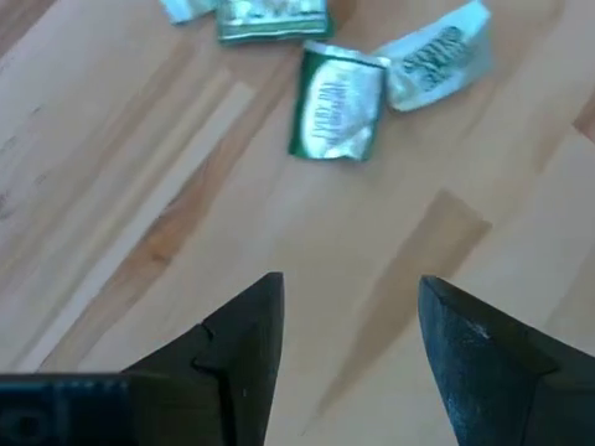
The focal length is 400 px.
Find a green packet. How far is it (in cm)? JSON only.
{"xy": [343, 74], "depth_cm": 18.1}
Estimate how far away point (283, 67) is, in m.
0.182
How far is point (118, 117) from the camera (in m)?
0.168
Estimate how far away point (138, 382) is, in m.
0.036
